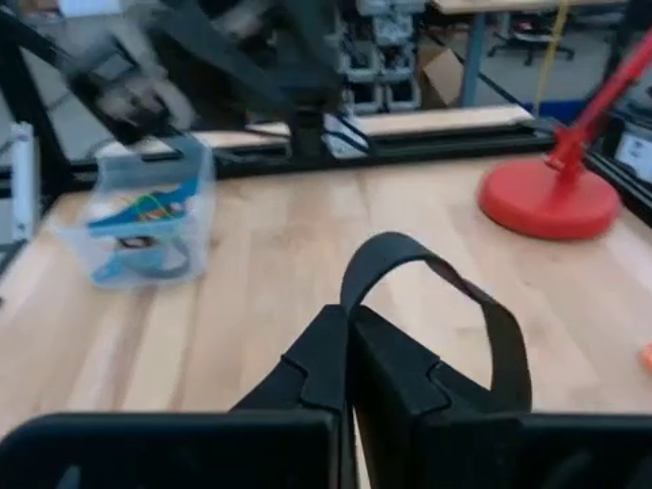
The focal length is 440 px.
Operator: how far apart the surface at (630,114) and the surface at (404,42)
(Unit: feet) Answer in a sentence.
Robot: The estimated distance from the surface at (404,42) to the surface at (630,114) is 3.2 feet.
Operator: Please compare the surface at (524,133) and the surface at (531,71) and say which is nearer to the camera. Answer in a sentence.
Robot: For the surface at (524,133) versus the surface at (531,71), closer to the camera is the surface at (524,133).
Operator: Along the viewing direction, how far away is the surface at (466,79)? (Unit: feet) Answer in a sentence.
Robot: Along the camera's viewing axis, the surface at (466,79) is 8.0 feet out.
